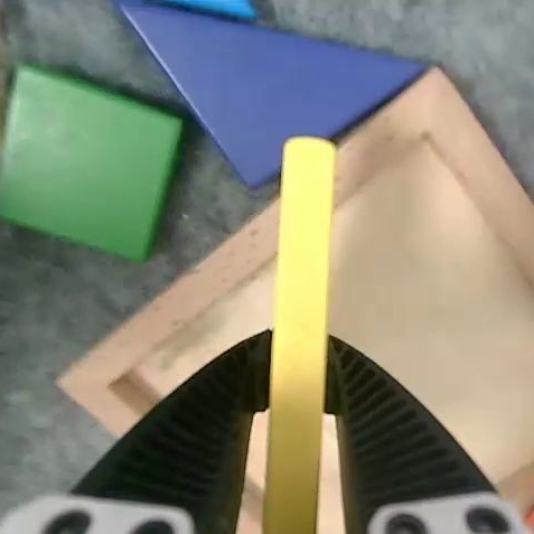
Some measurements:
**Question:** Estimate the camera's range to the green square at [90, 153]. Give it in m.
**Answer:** Somewhere near 0.118 meters.

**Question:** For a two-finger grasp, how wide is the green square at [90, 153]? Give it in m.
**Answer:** Maybe 0.038 meters.

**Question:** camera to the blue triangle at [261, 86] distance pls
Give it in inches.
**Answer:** It's 4.5 inches away.

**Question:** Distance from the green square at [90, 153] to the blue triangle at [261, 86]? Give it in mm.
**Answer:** approx 43 millimeters

